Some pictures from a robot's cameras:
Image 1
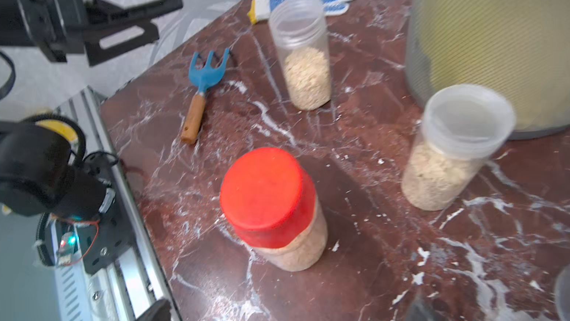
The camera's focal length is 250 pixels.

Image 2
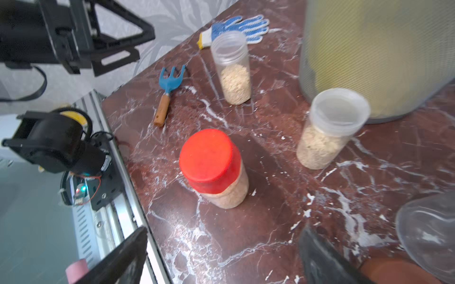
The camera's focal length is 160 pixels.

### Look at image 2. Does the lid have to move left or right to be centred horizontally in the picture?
Left.

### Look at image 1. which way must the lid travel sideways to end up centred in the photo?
Left.

